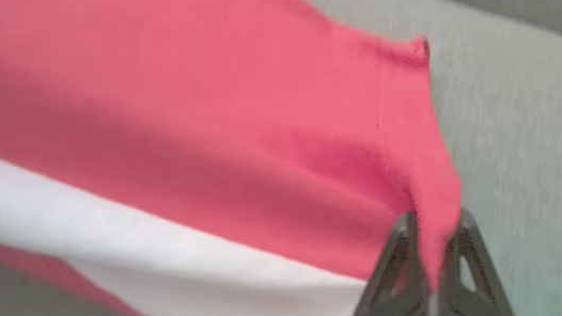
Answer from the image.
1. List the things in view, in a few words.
Red and white cloth, dark gripper, grey surface
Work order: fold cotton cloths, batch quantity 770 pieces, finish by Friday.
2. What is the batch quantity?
770 pieces
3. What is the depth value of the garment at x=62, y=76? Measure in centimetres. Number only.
17.3
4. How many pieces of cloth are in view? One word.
One
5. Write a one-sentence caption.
A dark gripper pinches a red and white cloth above a grey surface.
